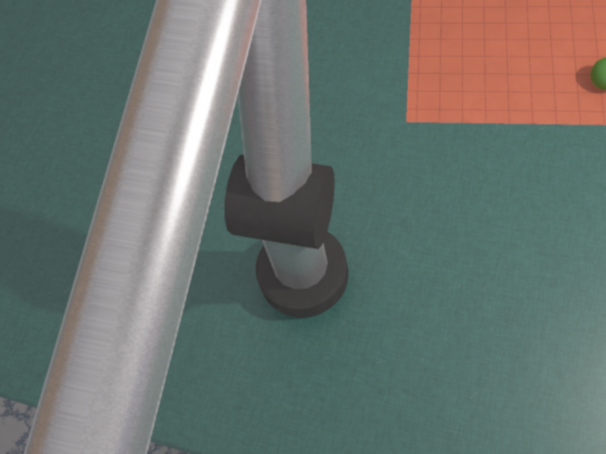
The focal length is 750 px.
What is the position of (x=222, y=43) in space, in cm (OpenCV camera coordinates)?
(-4.6, -10.5, 43.0)

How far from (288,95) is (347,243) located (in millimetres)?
315

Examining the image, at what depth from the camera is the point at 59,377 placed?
384 mm

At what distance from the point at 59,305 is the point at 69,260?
0.191 feet

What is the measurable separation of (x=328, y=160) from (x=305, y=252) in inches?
8.55

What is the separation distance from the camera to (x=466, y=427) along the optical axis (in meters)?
0.764

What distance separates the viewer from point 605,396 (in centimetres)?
76.1

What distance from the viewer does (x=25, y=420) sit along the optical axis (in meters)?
1.620

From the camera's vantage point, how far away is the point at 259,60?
22.54 inches

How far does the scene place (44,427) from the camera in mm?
378

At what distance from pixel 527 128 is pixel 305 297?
1.167 feet

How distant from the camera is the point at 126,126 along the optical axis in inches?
16.50

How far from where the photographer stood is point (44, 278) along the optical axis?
90.6cm

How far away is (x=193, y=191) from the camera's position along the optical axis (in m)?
0.413

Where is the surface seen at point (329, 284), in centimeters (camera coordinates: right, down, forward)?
(2.9, 6.2, 81.9)

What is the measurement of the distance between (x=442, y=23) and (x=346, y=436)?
566 mm

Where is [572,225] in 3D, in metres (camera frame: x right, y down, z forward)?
(0.310, -0.002, 0.853)
